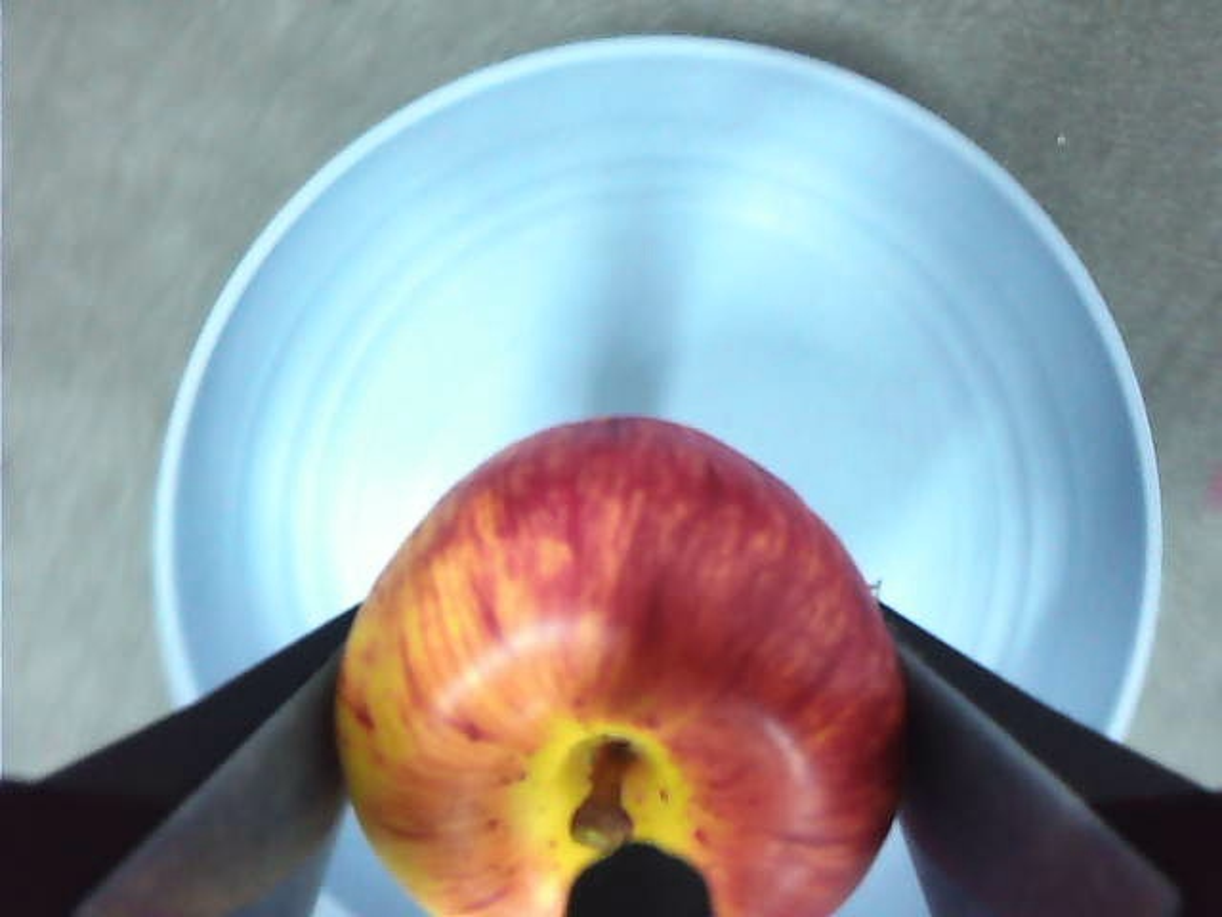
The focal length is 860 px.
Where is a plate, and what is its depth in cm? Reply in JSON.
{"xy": [669, 249], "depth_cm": 19.3}
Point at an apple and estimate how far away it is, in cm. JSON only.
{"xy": [623, 667], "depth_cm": 8.6}
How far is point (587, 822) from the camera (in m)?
0.09
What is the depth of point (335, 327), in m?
0.18
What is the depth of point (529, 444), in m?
0.10
